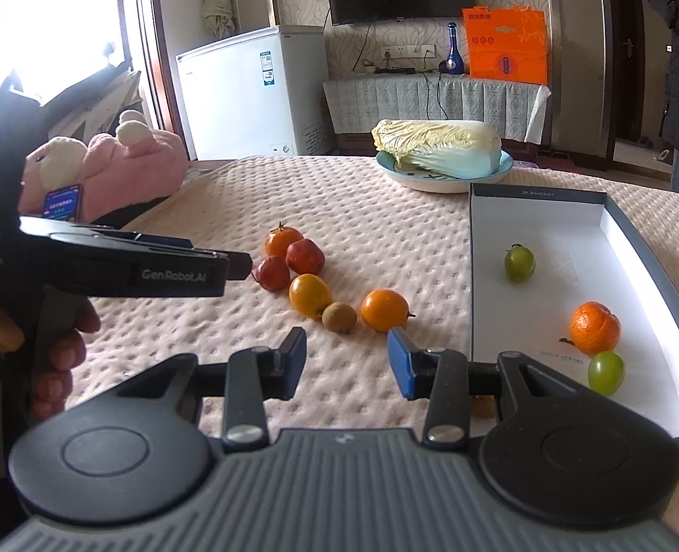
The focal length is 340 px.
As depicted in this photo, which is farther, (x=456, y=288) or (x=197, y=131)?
(x=197, y=131)

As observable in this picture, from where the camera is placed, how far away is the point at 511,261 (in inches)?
10.38

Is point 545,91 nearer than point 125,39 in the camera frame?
Yes

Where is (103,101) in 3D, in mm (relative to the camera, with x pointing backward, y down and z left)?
(-931, -629, 893)

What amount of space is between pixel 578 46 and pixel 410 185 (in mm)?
1927

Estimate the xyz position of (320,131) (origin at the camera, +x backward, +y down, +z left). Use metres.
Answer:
(-2.013, -0.900, 0.120)

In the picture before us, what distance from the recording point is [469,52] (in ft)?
4.388

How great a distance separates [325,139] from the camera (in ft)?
6.823

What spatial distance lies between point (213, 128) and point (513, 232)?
6.861 feet

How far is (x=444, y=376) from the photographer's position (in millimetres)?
80

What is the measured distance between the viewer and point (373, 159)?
571 millimetres

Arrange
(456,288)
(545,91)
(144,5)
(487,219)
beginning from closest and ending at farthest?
(456,288) < (487,219) < (545,91) < (144,5)

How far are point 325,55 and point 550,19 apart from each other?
1.447 m

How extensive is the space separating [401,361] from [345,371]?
128mm

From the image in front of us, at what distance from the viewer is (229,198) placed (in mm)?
506

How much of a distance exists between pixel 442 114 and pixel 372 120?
40.6 centimetres

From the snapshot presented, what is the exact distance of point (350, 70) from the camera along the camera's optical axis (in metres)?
1.996

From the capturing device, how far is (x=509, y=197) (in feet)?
1.130

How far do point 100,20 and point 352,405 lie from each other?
2.525 meters

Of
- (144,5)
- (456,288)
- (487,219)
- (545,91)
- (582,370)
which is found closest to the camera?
(582,370)

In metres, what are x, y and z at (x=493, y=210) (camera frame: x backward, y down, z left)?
(-0.351, -0.071, -0.172)

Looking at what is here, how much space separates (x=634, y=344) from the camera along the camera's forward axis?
0.187m

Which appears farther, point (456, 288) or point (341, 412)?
point (456, 288)
